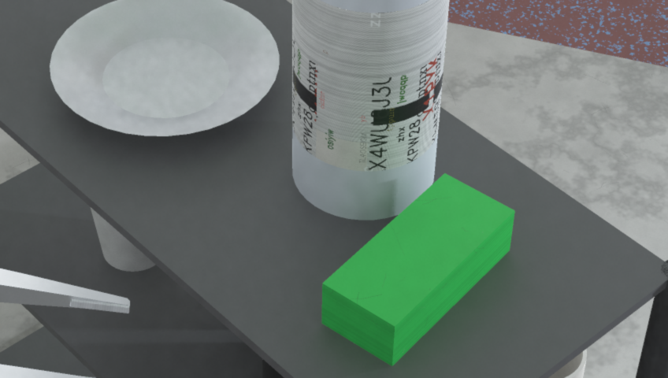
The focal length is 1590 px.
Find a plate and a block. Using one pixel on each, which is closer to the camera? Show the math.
Plate: at (164, 65), depth ≈ 105.1 cm
Block: at (417, 268), depth ≈ 88.1 cm
Depths: 88.1 < 105.1
Closer to the camera: block
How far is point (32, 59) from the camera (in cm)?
105.9
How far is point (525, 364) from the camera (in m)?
0.875
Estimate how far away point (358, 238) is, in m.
0.944
